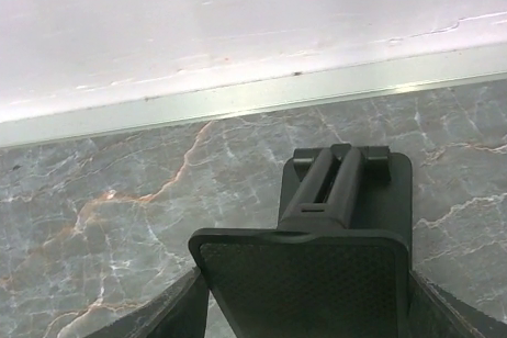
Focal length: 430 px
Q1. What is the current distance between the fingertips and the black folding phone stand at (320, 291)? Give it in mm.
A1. That's about 12mm.

